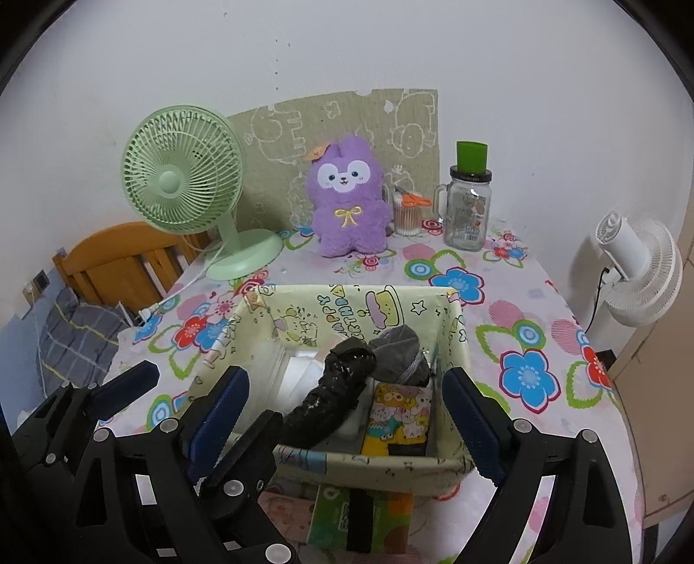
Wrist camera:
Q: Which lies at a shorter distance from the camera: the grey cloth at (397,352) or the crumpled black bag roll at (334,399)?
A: crumpled black bag roll
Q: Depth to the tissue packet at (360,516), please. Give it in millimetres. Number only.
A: 144
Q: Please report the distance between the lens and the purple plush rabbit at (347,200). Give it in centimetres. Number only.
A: 42.3
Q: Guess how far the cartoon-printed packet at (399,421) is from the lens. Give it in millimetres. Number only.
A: 198
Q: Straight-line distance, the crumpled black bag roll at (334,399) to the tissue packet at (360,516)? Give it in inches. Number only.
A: 3.7
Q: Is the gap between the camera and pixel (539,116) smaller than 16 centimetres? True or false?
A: false
